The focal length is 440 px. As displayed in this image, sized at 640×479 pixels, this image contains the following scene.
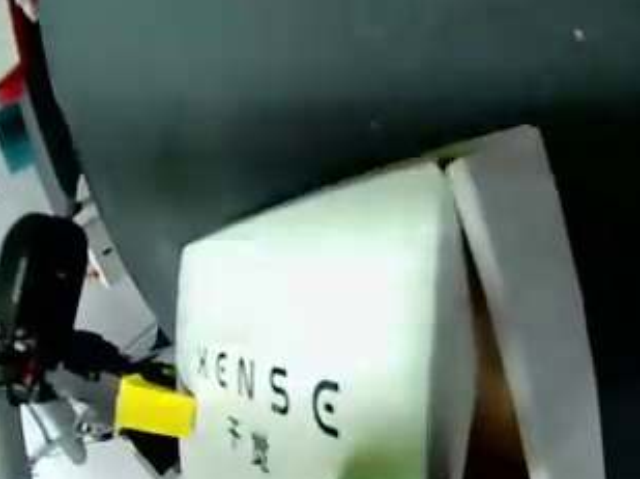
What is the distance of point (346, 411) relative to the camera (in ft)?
0.349

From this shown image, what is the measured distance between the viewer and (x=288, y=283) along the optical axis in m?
0.139

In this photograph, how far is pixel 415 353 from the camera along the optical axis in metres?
0.095

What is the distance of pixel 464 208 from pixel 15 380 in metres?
0.239

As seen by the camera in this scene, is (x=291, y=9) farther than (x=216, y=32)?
No

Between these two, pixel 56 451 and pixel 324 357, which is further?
pixel 56 451

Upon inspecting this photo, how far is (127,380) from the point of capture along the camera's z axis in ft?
0.628

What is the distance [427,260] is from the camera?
0.096 metres

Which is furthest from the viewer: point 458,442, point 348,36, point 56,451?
point 56,451

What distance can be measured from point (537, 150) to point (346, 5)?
0.263 feet

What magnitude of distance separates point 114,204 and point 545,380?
581 mm

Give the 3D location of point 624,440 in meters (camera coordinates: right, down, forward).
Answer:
(0.107, 0.067, 0.113)

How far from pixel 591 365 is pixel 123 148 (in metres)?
0.434

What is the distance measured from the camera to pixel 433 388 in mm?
91

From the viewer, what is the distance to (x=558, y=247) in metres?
0.104

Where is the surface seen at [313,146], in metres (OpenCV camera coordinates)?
(-0.003, -0.039, 0.180)

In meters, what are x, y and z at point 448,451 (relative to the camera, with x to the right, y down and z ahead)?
(0.030, 0.050, 0.091)

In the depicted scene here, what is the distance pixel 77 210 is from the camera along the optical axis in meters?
1.877

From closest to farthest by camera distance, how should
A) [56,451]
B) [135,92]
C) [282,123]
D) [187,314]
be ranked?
[282,123] < [187,314] < [135,92] < [56,451]

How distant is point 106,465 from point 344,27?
3243mm

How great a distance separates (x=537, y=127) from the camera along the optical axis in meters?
0.103

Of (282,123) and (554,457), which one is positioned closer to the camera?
(554,457)

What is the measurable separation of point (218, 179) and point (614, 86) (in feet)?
0.734
